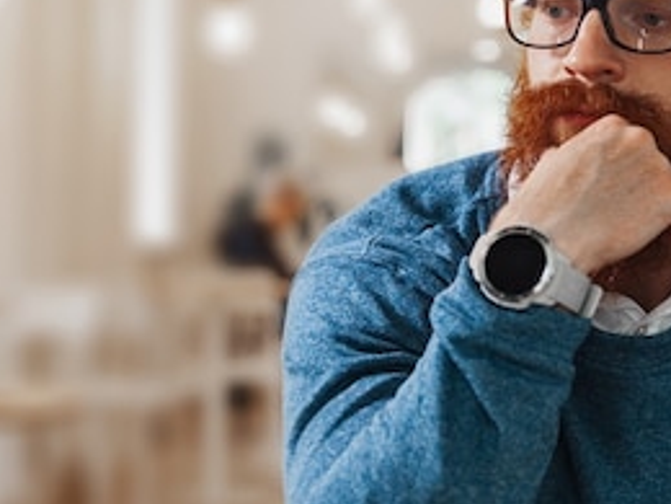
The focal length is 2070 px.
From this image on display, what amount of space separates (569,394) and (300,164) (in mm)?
12202

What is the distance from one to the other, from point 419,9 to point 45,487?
22.8 ft

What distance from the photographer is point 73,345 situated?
755 centimetres

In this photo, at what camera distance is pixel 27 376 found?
7.98m

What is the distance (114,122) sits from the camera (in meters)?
10.00

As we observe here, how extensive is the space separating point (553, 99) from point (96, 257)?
26.6 ft

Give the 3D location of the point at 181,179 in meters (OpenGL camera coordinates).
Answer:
(-0.92, 0.44, -12.63)

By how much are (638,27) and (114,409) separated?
7.19m

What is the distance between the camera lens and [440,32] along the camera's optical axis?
14.1 meters

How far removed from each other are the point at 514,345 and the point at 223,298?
670 centimetres

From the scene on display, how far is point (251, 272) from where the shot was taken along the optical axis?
10.3 metres

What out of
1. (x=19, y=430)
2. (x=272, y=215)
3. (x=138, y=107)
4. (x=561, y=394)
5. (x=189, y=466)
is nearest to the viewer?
(x=561, y=394)

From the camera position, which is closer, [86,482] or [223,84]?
[86,482]

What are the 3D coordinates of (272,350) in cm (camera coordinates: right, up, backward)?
(-30, -46, -981)

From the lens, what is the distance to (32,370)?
814 centimetres

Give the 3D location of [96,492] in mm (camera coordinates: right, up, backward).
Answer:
(-851, -859, -7490)

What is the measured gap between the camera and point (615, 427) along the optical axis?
1484 mm

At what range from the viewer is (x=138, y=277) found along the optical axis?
1074 centimetres

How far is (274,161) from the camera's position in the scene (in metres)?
13.6

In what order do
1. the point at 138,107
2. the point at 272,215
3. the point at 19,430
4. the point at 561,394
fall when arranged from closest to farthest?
the point at 561,394, the point at 272,215, the point at 19,430, the point at 138,107

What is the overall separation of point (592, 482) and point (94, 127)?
26.7ft

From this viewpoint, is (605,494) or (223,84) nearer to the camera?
(605,494)

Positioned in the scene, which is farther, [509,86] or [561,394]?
[509,86]
